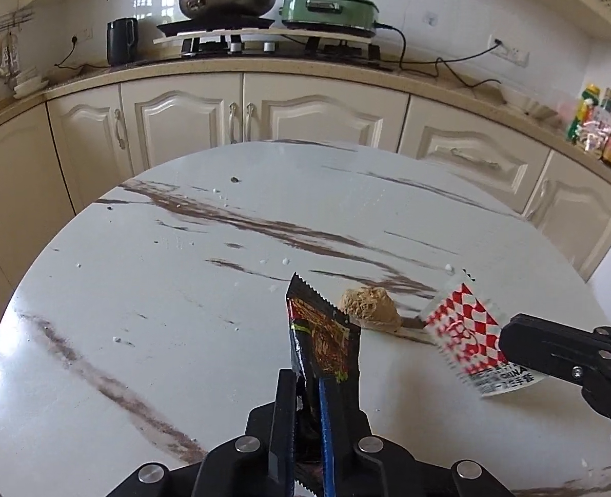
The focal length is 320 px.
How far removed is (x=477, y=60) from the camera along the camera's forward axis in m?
1.05

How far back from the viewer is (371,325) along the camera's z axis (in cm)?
22.5

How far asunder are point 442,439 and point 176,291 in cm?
22.0

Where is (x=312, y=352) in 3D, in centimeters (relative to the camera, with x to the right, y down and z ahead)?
(0.3, 4.4, 13.5)

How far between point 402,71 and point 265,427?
103.1 centimetres

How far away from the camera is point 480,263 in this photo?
0.31 meters

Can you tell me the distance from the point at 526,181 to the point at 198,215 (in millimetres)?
843

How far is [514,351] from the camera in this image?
132mm

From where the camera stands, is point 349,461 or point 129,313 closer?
point 349,461

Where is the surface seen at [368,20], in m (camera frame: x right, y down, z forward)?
(0.166, -0.627, 0.728)

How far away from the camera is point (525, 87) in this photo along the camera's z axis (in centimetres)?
104.8

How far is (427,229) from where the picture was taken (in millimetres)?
347

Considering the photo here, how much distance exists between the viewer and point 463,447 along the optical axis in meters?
0.16

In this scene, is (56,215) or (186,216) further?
(56,215)

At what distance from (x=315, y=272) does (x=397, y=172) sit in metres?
0.26

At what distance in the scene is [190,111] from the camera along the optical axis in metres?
0.85

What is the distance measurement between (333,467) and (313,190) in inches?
13.41

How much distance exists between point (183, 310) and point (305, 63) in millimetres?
706

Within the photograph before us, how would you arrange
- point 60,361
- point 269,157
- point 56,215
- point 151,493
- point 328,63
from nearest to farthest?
point 151,493 → point 60,361 → point 269,157 → point 328,63 → point 56,215

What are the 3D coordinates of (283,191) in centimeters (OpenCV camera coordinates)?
(-2.5, -6.7, 38.1)

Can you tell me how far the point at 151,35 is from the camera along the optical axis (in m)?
1.18

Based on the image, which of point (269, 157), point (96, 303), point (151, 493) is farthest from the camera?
point (269, 157)

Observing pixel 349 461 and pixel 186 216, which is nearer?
pixel 349 461
